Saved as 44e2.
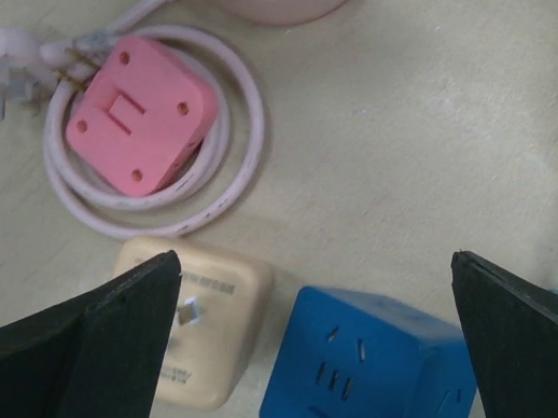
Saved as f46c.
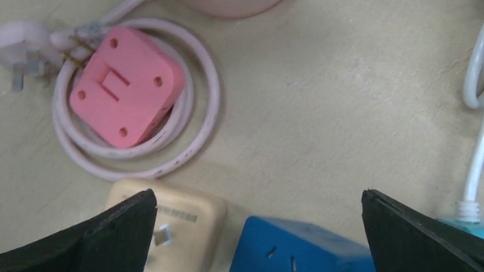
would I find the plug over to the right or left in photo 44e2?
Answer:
left
